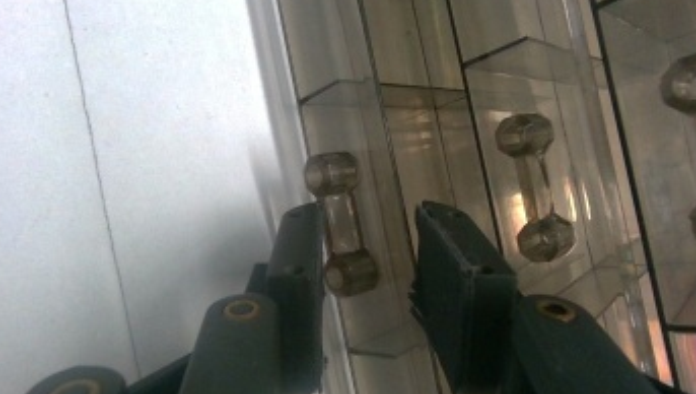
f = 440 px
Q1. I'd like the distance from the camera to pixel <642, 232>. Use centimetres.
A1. 10cm

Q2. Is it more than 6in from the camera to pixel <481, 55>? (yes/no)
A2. no

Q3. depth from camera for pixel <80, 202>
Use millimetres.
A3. 87mm

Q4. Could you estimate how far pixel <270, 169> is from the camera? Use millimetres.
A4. 104mm

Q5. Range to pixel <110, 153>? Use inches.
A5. 4in

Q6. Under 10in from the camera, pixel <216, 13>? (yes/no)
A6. yes

